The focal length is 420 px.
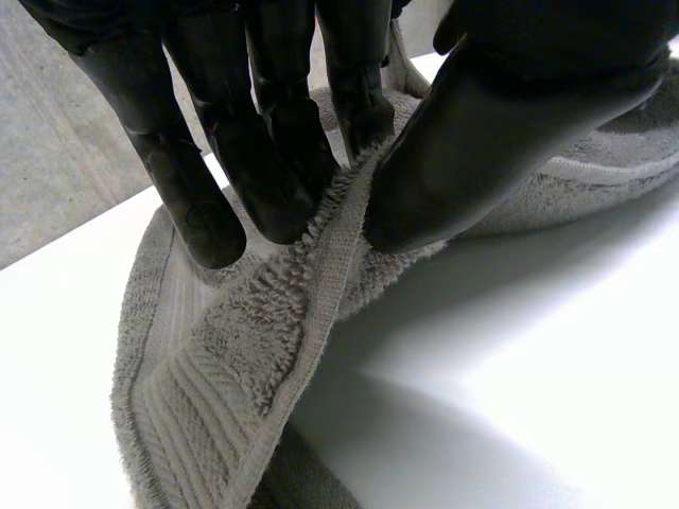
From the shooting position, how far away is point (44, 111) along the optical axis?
56.6 centimetres

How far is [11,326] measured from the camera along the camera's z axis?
417mm

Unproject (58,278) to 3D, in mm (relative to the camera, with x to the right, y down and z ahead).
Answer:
(-330, 24, 485)

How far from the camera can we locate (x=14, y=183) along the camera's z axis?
55.0cm

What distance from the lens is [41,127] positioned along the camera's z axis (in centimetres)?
56.6

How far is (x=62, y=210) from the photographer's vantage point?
593mm

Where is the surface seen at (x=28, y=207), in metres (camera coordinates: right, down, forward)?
(-0.427, -0.069, 0.563)

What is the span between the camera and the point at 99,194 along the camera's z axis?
62.7 cm

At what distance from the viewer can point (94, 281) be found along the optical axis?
0.45 meters

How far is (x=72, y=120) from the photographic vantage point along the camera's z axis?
0.59 metres

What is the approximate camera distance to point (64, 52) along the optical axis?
22.75 inches

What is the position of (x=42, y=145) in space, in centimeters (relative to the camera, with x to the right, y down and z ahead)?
(-41.0, -15.5, 56.9)
